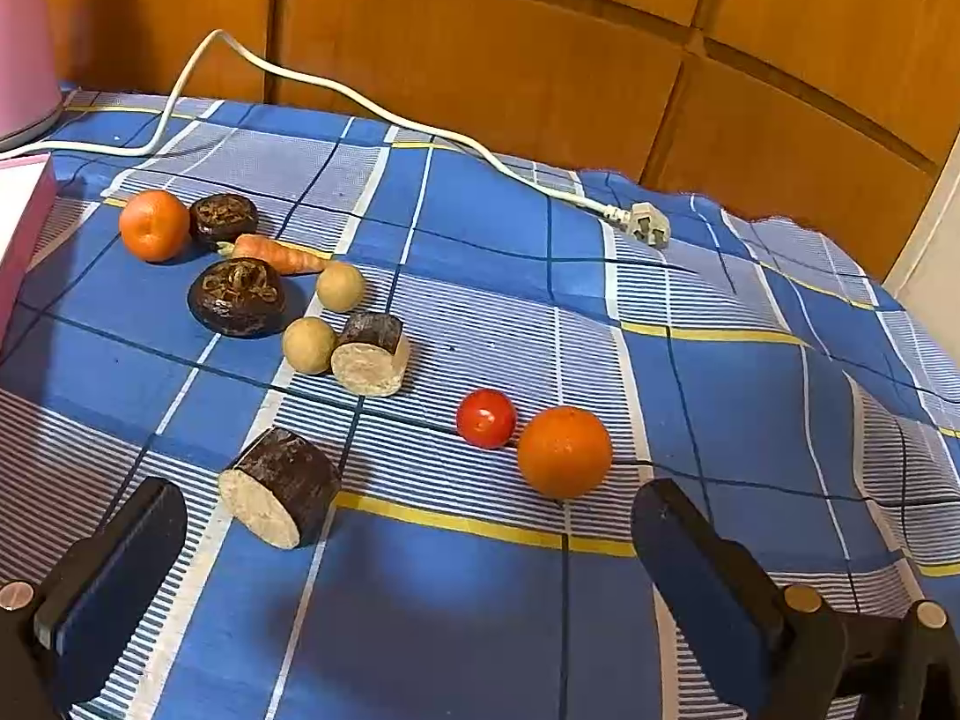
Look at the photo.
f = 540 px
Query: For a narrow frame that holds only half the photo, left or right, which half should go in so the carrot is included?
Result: left
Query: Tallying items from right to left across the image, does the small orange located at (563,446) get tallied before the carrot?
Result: yes
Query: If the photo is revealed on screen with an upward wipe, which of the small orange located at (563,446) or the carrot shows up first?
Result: the small orange
